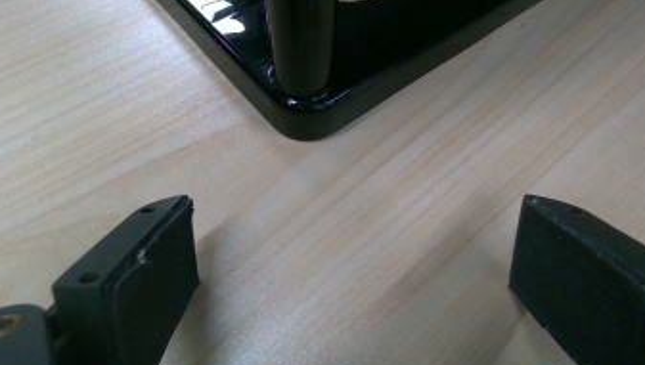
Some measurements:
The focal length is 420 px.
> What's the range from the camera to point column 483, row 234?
Roughly 11 centimetres from the viewpoint.
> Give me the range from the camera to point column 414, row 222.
That's 11 centimetres.
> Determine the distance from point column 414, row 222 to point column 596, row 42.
roughly 10 centimetres
